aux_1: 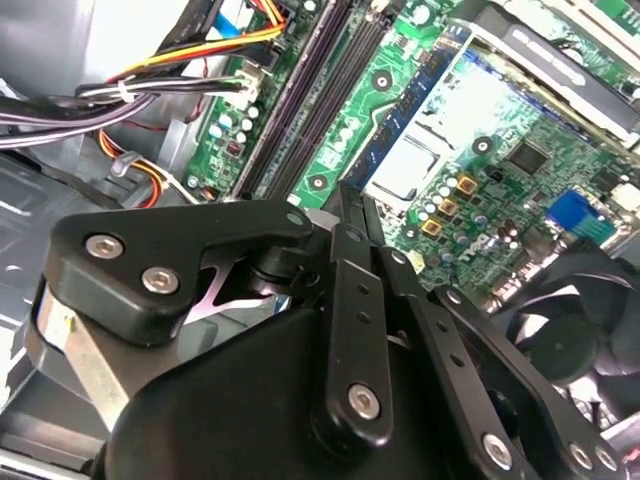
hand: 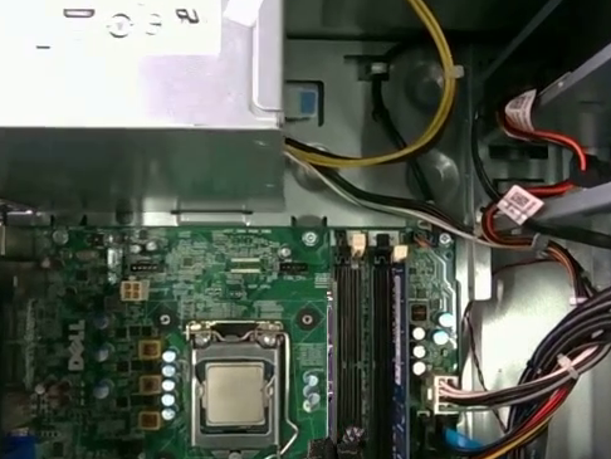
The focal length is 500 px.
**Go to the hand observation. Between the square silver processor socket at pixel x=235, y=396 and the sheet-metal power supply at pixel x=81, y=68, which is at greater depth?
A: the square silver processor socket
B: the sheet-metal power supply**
A

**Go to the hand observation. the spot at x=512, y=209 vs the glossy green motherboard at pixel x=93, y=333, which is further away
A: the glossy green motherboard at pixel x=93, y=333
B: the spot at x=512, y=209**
A

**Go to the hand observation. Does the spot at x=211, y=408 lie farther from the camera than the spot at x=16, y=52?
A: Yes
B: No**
A

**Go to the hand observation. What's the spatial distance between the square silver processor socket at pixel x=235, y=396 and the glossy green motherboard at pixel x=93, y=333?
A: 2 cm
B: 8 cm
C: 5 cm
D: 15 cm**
B

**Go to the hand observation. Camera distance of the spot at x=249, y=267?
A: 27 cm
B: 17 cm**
A

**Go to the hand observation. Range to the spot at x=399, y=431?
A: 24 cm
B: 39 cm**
A

